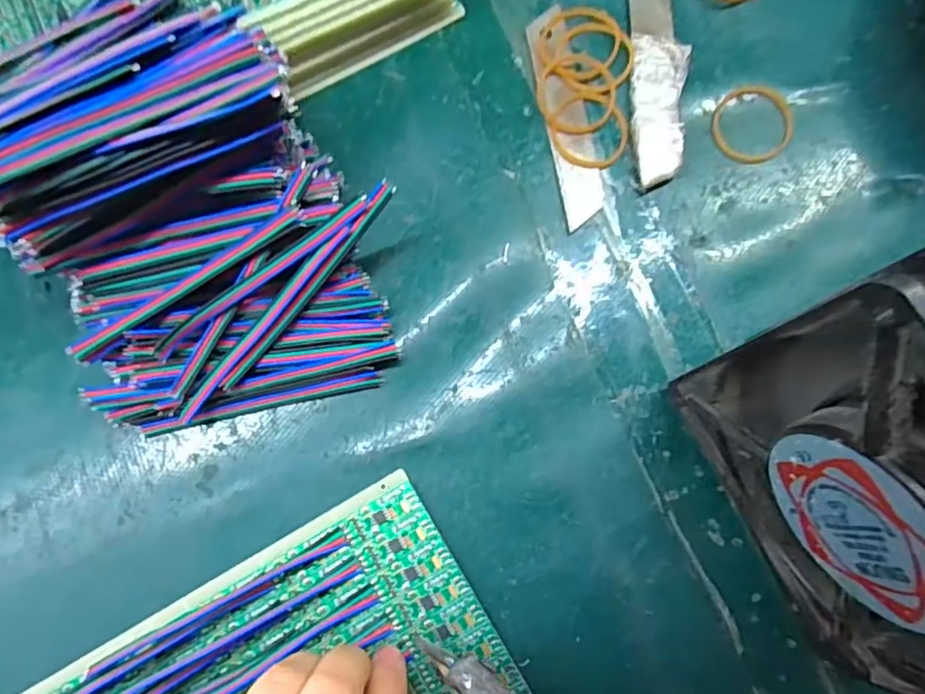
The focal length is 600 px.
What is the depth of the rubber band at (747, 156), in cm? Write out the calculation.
Edges: (709, 127), (794, 127)
Real size ≈ 3.5 cm
Size in pixels = 794 − 709 = 85 px
Depth = focal length × real size ÷ size in pixels = 600 × 3.5 ÷ 85 = 24.7 cm
